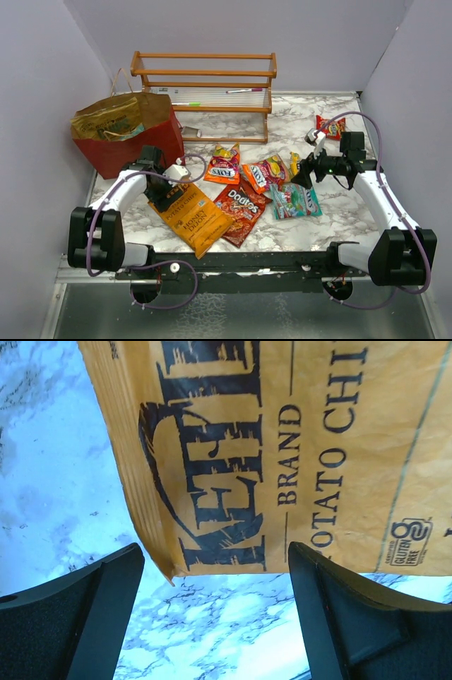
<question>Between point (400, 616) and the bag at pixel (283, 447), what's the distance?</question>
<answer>94 mm</answer>
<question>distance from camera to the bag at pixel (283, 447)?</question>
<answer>132 mm</answer>
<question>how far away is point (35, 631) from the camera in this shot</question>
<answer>65 mm</answer>
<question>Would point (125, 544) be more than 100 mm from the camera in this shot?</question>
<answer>yep</answer>
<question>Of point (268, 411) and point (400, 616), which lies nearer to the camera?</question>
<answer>point (400, 616)</answer>
